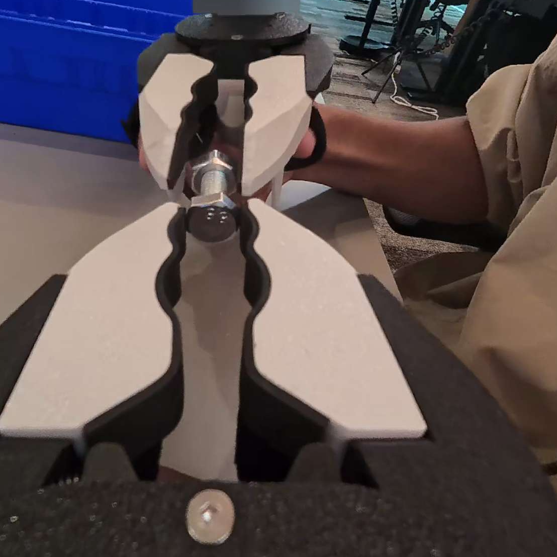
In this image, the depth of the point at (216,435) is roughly 20.4 cm.
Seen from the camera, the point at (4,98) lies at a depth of 32.3 cm.
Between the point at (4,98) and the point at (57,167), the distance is 9.2 cm.
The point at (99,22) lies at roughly 44.3 cm from the camera.
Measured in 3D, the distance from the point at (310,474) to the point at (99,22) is 56.4 cm.
